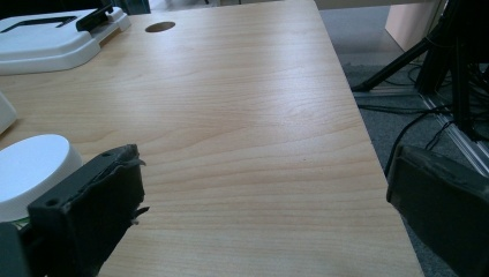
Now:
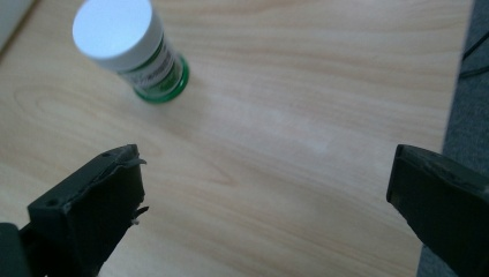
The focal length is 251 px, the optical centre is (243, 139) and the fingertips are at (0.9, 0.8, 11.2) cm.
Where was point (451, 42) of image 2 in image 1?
[360, 135]
